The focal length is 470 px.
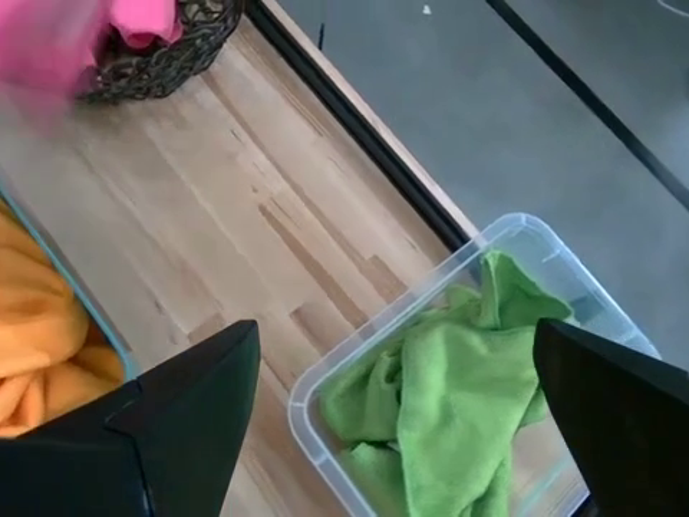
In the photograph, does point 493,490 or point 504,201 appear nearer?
point 493,490

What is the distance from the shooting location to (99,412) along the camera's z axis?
0.210ft

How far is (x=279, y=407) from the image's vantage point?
0.45m

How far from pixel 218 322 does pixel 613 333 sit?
35.8cm

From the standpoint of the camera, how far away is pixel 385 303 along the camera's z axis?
49.5cm

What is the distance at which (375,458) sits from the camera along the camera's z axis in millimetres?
366

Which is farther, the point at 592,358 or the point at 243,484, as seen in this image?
the point at 243,484

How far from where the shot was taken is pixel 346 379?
41.5 cm

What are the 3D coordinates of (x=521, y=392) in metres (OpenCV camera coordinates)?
(0.152, 0.115, 0.394)

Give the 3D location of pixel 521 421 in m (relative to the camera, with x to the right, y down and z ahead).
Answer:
(0.151, 0.139, 0.389)

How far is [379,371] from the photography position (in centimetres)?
40.0

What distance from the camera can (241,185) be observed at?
1.681 ft

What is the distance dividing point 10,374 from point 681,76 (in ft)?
7.91

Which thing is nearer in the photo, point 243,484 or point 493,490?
point 493,490

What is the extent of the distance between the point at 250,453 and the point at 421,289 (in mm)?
229

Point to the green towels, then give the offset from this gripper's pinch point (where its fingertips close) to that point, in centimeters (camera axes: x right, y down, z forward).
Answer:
[450,388], offset (7.5, 9.1, 28.1)

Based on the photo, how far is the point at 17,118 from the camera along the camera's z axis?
0.50 m
